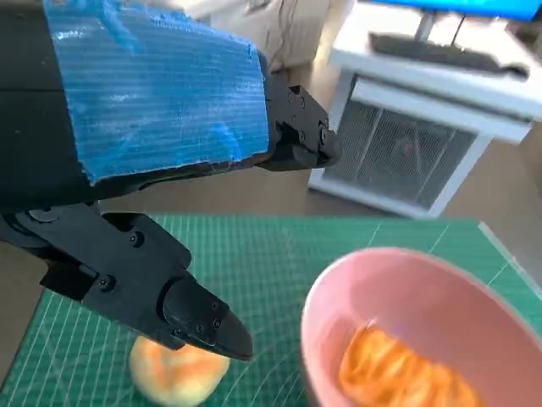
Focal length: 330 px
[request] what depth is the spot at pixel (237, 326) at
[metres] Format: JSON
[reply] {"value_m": 0.109}
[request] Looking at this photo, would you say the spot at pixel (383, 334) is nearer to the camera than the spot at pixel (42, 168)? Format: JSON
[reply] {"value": false}
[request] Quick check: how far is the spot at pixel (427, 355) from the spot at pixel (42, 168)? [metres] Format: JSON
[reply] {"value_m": 0.359}
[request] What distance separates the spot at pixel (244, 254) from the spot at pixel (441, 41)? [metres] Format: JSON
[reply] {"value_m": 1.130}
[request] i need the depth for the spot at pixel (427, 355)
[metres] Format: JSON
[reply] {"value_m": 0.318}
